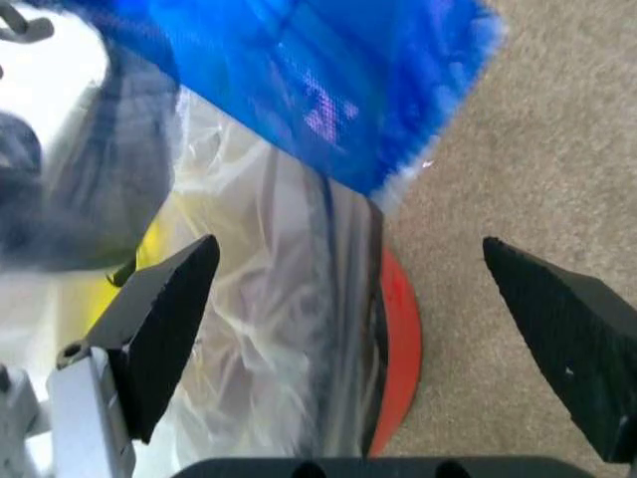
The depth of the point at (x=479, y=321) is 305 millimetres.
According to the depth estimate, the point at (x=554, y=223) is 292 millimetres from the camera.
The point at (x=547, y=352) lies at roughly 91 millimetres from the camera.
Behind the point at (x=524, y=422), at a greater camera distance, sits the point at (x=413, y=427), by 43 millimetres.
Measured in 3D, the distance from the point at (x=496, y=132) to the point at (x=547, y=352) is 289 millimetres.
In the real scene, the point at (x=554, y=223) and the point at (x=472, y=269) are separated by 77 millimetres, point to point.
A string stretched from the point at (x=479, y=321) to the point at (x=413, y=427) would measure 101 millimetres.
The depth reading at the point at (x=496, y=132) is 331 millimetres.
